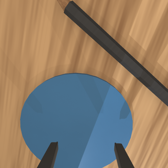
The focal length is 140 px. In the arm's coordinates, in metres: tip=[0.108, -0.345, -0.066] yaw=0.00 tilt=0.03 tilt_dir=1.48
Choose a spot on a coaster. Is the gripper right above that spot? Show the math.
Coaster: at (76, 120)
Spot straight below the gripper: (86, 134)
Offset right in the image ≈ -0.009 m
Offset up in the image ≈ 0.014 m
Image right, in the arm's axes = (cos(yaw), sin(yaw)) = (cos(0.00), sin(0.00)) = (1.000, 0.000)
Image up, in the arm's axes = (-sin(yaw), cos(yaw)) = (0.000, 1.000)
Move = offset right * image right + offset up * image up = -0.009 * (1.000, 0.000) + 0.014 * (0.000, 1.000) = (-0.009, 0.014) m
Target = tip + move = (0.108, -0.345) + (-0.009, 0.014) = (0.099, -0.331) m
Length of the move = sqrt((-0.009)^2 + 0.014^2) = 0.017 m
Lined up (within 0.02 m)? 0.017 < 0.02, so yes
